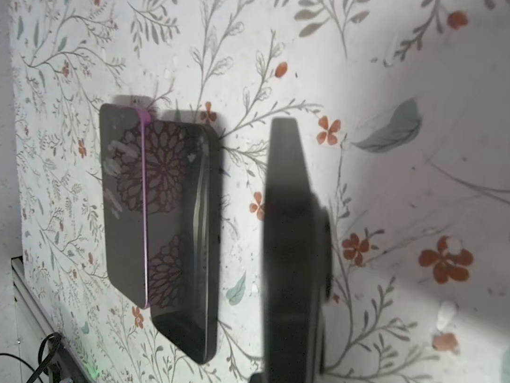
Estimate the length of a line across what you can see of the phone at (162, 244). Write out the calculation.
True size ≈ 14.4 cm
Edges: (159, 120), (165, 335)
Size in pixels = sqrt((165 - 159)^2 + (335 - 120)^2) = 215 px
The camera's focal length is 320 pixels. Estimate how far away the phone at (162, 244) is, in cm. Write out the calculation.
Depth = focal length * true size / size in pixels = 320 * 14.4 / 215 = 21.4 cm
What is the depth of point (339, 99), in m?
0.134
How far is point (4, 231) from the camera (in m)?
0.533
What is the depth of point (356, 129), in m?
0.131
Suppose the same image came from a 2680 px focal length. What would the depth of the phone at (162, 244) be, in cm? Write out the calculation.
Depth = focal length * true size / size in pixels = 2680 * 14.4 / 215 = 179.5 cm
